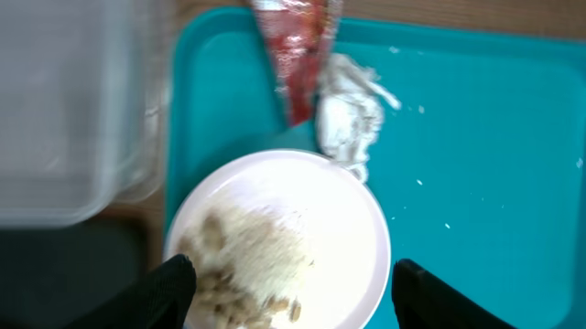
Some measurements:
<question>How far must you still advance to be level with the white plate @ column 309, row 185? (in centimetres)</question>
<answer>In the gripper's forward direction, the gap from the tips to the white plate measures 15.1 cm.</answer>
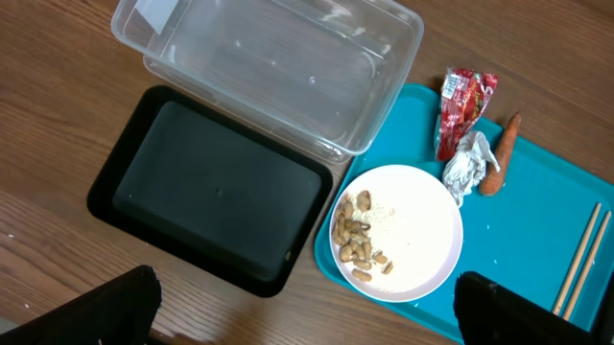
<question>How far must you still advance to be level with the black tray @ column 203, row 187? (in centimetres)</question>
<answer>In the gripper's forward direction, the gap from the tips to the black tray measures 30.5 cm.</answer>
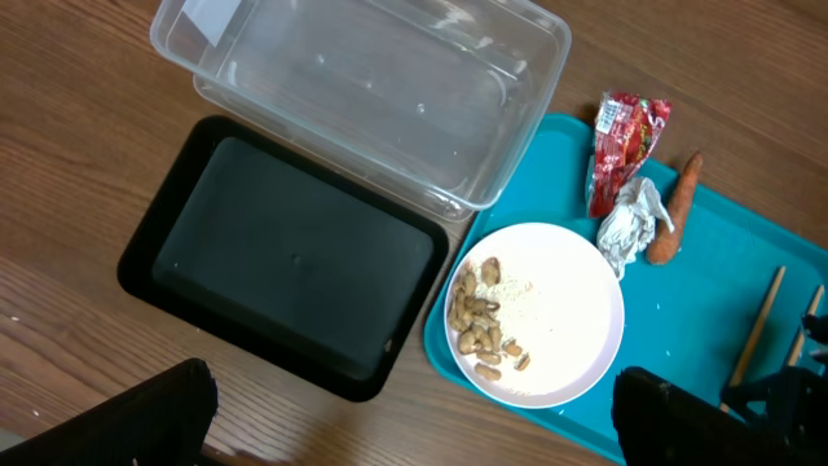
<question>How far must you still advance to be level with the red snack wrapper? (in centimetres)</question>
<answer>In the gripper's forward direction, the gap from the tips to the red snack wrapper measures 36.1 cm.</answer>
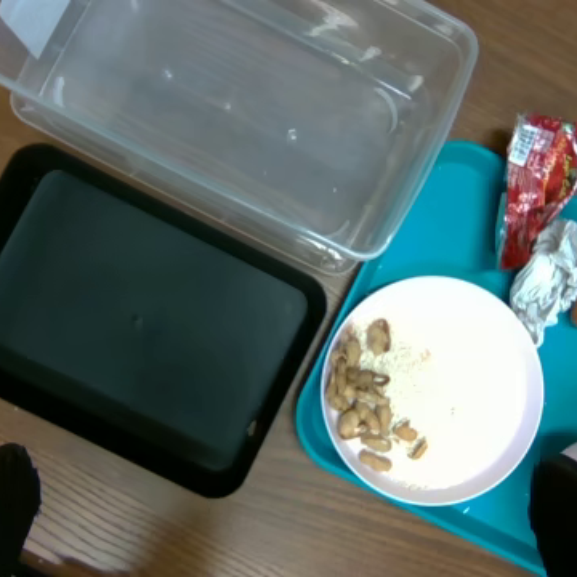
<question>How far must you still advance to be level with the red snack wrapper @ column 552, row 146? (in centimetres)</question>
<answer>In the gripper's forward direction, the gap from the tips to the red snack wrapper measures 36.4 cm.</answer>
